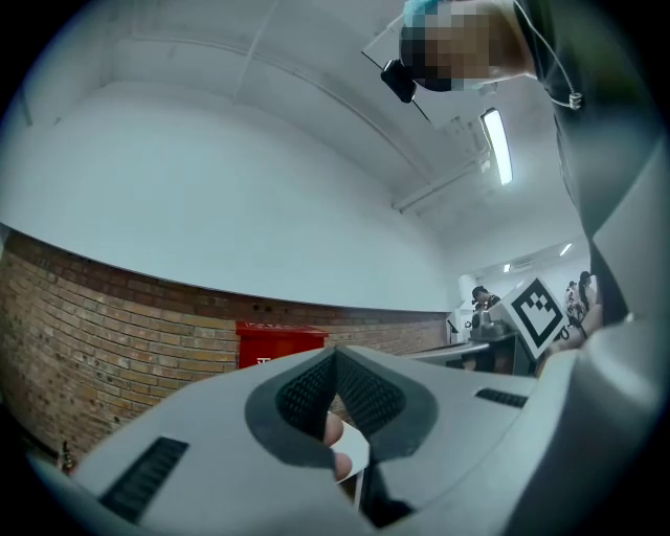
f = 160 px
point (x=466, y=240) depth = 260.3 cm
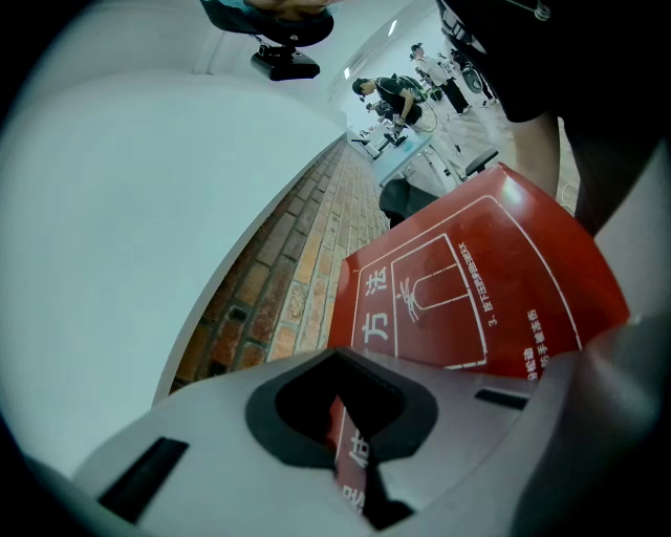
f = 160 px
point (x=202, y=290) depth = 16.6 cm
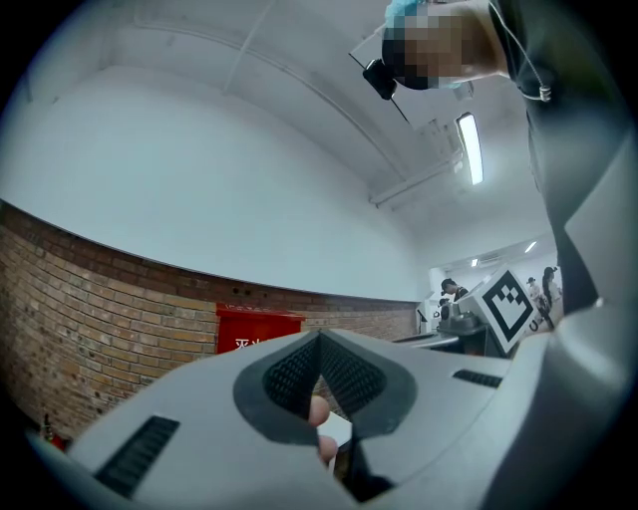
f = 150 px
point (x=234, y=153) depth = 89.1 cm
